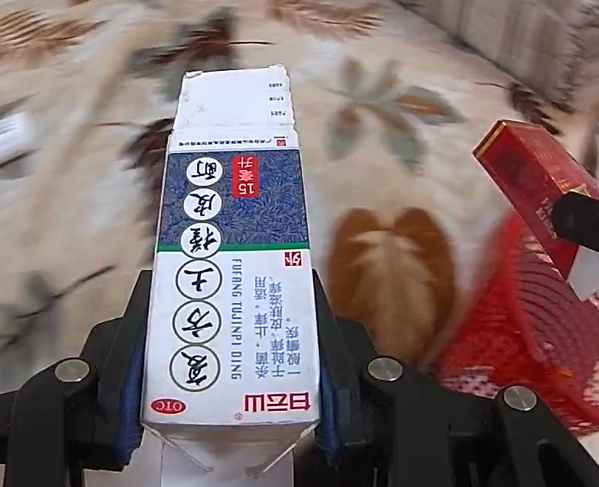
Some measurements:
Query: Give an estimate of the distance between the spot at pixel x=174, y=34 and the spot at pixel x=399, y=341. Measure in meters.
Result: I get 0.362 meters.
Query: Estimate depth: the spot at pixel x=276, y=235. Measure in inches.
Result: Around 4.0 inches.
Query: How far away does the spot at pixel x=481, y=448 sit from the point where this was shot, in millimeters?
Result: Depth: 75 millimeters.
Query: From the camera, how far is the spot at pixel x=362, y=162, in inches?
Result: Close to 12.9 inches.
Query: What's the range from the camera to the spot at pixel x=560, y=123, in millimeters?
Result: Around 437 millimeters.
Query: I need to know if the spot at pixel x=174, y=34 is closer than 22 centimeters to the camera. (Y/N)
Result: N.
